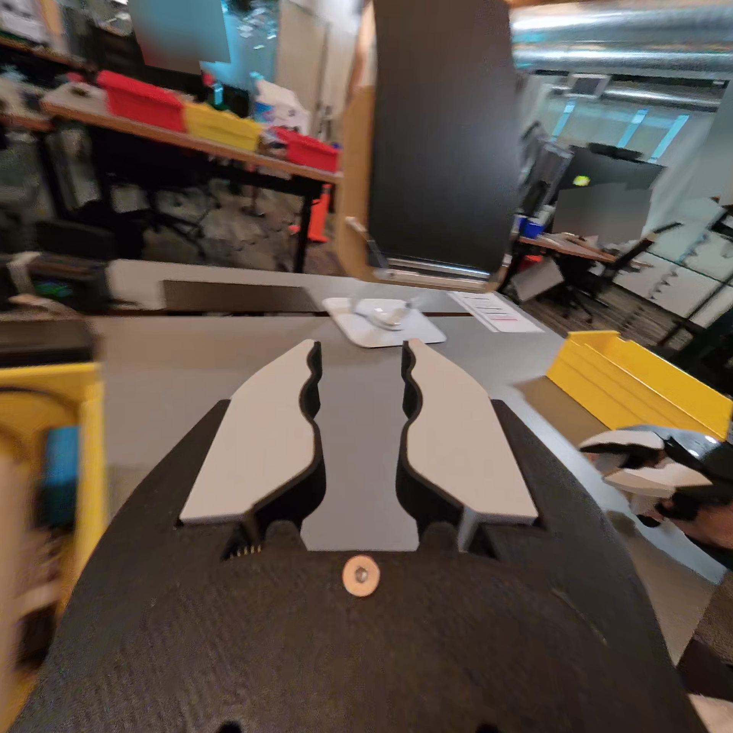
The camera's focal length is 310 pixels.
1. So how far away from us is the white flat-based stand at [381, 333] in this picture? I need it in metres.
0.58 metres
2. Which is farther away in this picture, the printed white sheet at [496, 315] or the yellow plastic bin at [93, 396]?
the printed white sheet
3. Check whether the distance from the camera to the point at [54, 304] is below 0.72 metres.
yes
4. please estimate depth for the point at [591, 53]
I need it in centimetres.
447 centimetres
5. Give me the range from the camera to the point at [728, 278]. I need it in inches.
92 inches
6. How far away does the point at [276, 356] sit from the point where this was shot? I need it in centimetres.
45 centimetres
